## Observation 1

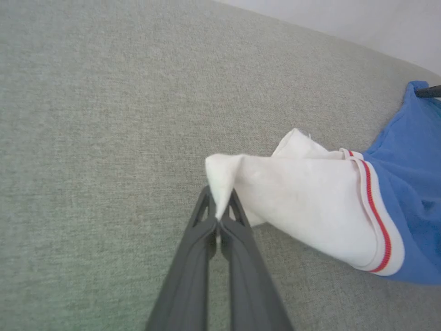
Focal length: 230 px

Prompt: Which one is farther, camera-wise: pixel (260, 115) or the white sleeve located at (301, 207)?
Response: Pixel (260, 115).

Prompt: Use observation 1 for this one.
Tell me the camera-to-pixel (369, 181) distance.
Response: 13.0cm.

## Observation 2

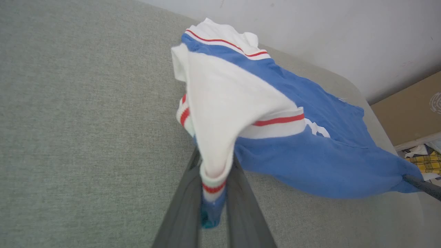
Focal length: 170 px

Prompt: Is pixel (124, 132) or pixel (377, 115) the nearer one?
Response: Pixel (124, 132).

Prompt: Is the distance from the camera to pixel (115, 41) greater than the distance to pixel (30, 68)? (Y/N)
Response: Y.

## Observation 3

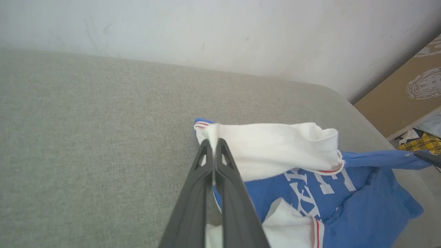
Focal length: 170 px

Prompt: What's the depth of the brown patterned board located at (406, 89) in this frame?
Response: 79.2cm.

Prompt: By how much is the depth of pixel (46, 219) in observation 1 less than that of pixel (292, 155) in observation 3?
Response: 4.0cm.

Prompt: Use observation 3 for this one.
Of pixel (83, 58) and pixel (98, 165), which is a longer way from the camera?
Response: Pixel (83, 58).

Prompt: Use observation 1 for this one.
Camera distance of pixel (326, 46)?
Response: 30.5cm.

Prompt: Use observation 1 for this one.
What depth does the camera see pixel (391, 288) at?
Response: 15.1cm.

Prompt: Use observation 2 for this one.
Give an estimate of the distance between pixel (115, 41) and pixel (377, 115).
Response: 122.1cm.

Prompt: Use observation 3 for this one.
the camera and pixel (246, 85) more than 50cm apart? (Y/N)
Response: N.

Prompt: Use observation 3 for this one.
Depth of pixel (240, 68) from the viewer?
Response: 58.4cm.

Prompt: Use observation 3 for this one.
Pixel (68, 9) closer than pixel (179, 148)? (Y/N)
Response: N.

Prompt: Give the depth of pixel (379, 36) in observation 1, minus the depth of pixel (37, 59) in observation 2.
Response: 37.4cm.

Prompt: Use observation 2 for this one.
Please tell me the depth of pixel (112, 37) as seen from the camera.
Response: 20.9cm.

